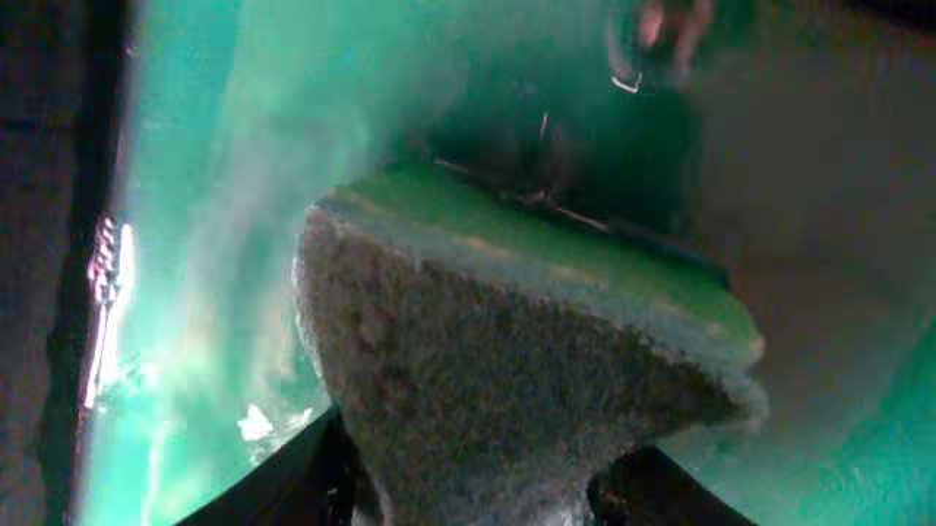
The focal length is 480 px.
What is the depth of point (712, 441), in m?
0.09
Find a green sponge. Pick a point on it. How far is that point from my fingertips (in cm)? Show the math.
Where the fingertips would meet: at (466, 431), depth ~ 9.5 cm
Green sponge: at (528, 348), depth ~ 6.5 cm
Forward = object depth - fingertip depth = 6.5 - 9.5 = -3.0 cm
Right of the fingertips ~ 0.9 cm
Down from the fingertips ~ -2.2 cm
Distance = sqrt(forward**2 + right**2 + down**2) = sqrt((-3.0)**2 + 0.9**2 + (-2.2)**2) = 3.8 cm
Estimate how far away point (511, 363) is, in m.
0.07
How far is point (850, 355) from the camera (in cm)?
8.3
